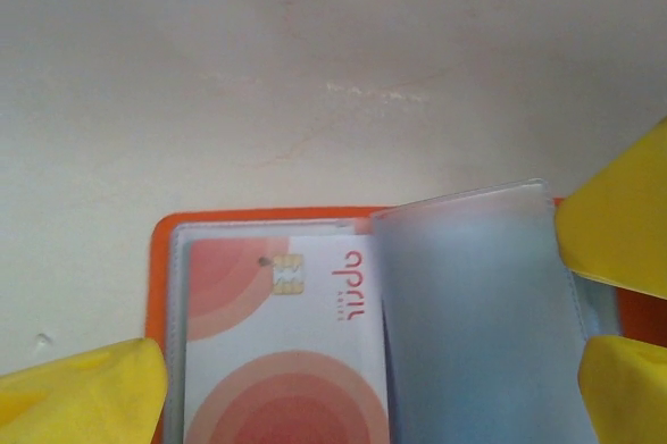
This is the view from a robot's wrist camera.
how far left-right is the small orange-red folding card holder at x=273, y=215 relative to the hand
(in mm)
left 31 mm

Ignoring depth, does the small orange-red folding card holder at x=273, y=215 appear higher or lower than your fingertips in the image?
higher

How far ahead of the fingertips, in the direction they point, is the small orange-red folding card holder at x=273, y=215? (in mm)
55 mm

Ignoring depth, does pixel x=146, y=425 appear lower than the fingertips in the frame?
yes

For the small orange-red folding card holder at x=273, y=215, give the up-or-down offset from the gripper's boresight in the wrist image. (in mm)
up 5 mm

